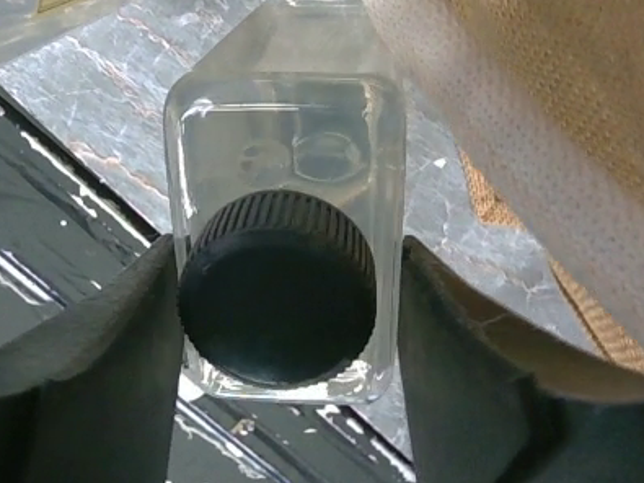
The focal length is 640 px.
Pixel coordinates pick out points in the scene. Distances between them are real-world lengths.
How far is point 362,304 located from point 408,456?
28.6cm

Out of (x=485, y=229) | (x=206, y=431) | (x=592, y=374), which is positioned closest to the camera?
(x=592, y=374)

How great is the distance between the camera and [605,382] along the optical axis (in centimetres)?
7.3

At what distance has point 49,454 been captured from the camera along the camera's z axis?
6.7 centimetres

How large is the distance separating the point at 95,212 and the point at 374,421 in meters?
0.188

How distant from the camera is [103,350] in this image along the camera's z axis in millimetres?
85

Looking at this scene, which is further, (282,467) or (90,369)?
(282,467)

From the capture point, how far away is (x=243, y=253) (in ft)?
0.365

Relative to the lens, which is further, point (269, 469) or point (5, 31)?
point (269, 469)

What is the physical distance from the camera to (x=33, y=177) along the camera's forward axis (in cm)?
29.4

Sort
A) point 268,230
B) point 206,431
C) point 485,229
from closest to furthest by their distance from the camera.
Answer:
point 268,230 → point 485,229 → point 206,431

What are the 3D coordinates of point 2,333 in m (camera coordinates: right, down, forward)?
(-0.169, 0.049, 0.335)

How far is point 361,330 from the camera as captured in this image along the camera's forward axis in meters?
0.116

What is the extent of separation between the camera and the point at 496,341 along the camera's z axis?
0.089 m

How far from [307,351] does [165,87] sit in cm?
19.1

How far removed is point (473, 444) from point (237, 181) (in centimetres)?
6.3

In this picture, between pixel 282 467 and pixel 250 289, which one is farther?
pixel 282 467

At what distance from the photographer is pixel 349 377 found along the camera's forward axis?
13.4cm

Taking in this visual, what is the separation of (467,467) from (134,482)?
5.1cm

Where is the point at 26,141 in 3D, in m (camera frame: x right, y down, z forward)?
(-0.137, -0.046, 0.286)

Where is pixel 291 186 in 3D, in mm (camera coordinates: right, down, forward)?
(-6, -11, 122)

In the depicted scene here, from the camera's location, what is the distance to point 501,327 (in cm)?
9.5

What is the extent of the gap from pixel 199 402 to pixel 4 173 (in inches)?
6.26
